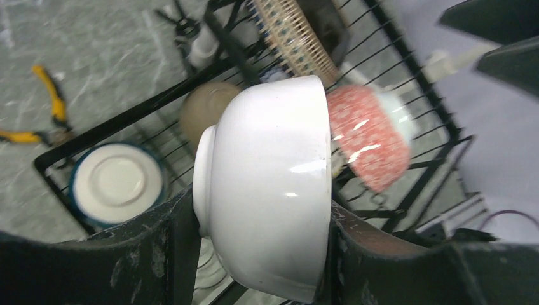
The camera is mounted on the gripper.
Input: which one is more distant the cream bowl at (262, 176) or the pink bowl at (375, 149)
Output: the pink bowl
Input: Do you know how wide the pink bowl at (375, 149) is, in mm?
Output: 47 millimeters
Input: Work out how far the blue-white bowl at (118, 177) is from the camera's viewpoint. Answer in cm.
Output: 31.4 centimeters
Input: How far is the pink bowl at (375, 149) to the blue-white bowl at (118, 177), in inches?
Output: 10.9 inches
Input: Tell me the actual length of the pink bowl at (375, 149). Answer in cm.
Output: 9.7 centimeters
